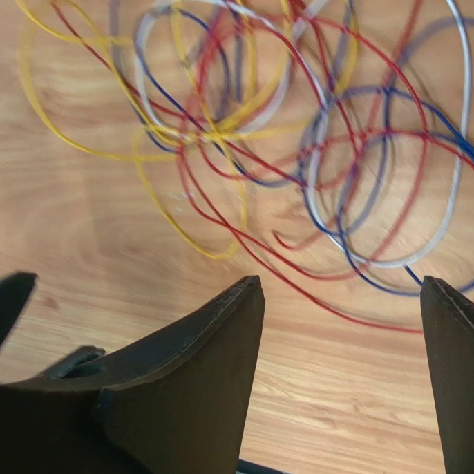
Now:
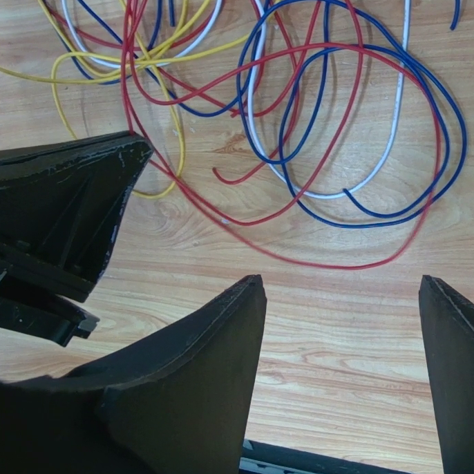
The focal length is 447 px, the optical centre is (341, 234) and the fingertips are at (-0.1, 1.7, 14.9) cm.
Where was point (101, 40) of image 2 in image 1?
[170, 111]
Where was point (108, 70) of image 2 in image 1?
[175, 139]
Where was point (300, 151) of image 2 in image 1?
[359, 224]
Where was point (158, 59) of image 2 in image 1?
[224, 131]
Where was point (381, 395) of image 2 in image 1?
[429, 447]
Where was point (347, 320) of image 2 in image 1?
[398, 377]
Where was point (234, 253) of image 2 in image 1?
[292, 308]
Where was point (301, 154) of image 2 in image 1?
[359, 226]
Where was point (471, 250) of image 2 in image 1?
out of view
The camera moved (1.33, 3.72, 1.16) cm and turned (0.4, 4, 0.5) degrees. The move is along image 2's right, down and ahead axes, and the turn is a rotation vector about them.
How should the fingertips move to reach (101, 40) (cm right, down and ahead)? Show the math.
Match in image 1: (170, 111)
Lens distortion: small
With the camera's turn undone = (170, 111) rotated by (-0.4, -4, -0.5) degrees = (132, 112)
Disparity in y = 112 − 40 = 72 px
Pixels from centre = 112 − 234 = -122 px
Depth = (focal length × move down − pixels from centre × move ahead) / disparity = (447 × 3.72 − (-122) × 1.16) / 72 = (1662.84 − (-141.52)) / 72 = 1804.36 / 72 = 25.1 cm
Right of the camera ≈ -13.7 cm
Down from the camera ≈ -11.0 cm
Offset = (right, down, depth) − fingertips = (-13.7, -11.0, 25.1) − (-0.1, 1.7, 14.9) = (-13.6, -12.7, 10.2) cm
Between the fingers? no
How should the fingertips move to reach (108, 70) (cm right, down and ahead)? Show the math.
Match in image 1: (175, 139)
Lens distortion: small
With the camera's turn undone = (175, 139) rotated by (-0.4, -4, -0.5) degrees = (138, 141)
Disparity in y = 141 − 70 = 71 px
Pixels from centre = 141 − 234 = -93 px
Depth = (focal length × move down − pixels from centre × move ahead) / disparity = (447 × 3.72 − (-93) × 1.16) / 71 = (1662.84 − (-107.88)) / 71 = 1770.72 / 71 = 24.9 cm
Right of the camera ≈ -13.2 cm
Down from the camera ≈ -9.2 cm
Offset = (right, down, depth) − fingertips = (-13.2, -9.2, 24.9) − (-0.1, 1.7, 14.9) = (-13.1, -10.9, 10.0) cm
Between the fingers? no
